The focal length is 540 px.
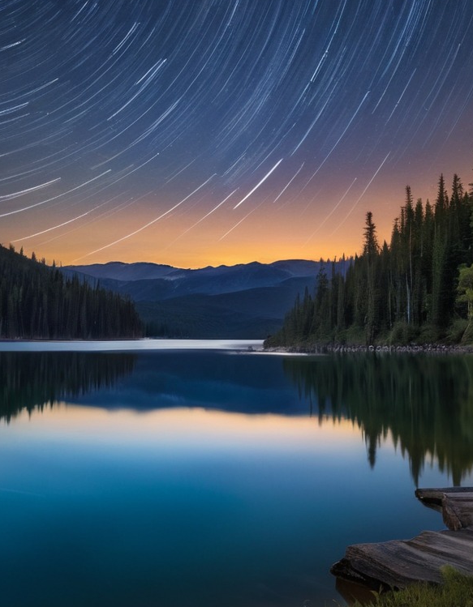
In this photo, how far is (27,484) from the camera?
57.6 ft

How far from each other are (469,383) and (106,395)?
25331 millimetres

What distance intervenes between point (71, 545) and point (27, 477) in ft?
24.1

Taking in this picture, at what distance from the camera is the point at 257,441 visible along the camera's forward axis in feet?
77.2

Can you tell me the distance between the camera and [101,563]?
424 inches

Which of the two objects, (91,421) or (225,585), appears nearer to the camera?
(225,585)

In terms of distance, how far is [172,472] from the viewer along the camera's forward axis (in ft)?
62.5

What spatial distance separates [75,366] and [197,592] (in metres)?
62.6

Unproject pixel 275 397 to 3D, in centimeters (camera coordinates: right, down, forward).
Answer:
(271, 643, 3817)

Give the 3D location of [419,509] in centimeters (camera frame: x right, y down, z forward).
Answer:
(427, 477, 1310)

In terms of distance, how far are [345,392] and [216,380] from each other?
19.1 meters

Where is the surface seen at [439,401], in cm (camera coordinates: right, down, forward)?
(1088, 519, 2944)

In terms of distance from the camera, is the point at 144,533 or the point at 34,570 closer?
the point at 34,570

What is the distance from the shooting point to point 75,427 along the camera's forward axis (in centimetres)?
2759

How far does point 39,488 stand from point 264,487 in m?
6.82

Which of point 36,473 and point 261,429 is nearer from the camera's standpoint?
point 36,473

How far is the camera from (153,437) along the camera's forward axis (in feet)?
82.9

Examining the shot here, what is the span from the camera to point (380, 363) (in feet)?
208

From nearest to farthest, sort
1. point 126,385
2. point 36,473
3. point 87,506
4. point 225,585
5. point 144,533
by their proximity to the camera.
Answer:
point 225,585 → point 144,533 → point 87,506 → point 36,473 → point 126,385

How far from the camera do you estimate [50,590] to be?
945 centimetres

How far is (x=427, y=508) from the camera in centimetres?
1313

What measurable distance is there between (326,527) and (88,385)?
3783cm

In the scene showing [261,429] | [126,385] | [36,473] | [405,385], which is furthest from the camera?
[126,385]
